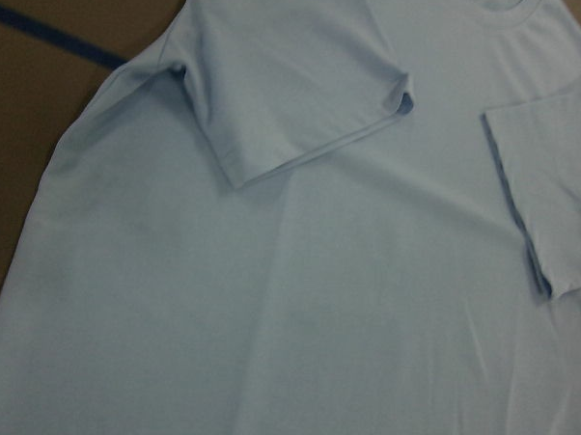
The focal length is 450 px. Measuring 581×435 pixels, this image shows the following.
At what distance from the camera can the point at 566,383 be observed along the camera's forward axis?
1.076ft

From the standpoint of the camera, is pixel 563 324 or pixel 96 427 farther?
pixel 563 324

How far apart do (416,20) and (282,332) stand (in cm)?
23.1

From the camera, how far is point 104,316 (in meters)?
0.228

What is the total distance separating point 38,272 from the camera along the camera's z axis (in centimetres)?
22.0

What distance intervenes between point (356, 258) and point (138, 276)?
12.9 centimetres

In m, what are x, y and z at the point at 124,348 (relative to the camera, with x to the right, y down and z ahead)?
(-0.085, 0.067, 0.230)

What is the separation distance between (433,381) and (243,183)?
6.93 inches

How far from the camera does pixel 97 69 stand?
0.784ft

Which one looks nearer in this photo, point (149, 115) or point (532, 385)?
point (149, 115)

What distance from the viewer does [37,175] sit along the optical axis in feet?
0.734

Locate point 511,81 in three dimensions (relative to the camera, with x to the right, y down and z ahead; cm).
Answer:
(16.8, -10.3, 34.1)

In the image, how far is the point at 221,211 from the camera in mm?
254

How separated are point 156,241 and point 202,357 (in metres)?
0.067

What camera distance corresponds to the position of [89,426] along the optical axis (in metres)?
0.220

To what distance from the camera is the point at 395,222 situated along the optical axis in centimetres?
29.3

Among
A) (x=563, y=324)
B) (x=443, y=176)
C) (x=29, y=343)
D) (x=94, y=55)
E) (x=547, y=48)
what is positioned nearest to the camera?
(x=29, y=343)

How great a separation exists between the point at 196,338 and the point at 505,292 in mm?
217

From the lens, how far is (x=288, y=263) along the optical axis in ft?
0.868

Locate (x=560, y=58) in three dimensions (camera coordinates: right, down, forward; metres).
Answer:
(0.217, -0.128, 0.361)

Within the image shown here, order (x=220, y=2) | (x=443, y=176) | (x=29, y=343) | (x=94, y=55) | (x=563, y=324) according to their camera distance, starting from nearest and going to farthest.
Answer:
1. (x=29, y=343)
2. (x=94, y=55)
3. (x=220, y=2)
4. (x=443, y=176)
5. (x=563, y=324)

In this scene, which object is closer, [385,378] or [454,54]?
[385,378]

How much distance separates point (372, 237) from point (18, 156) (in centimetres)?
20.2
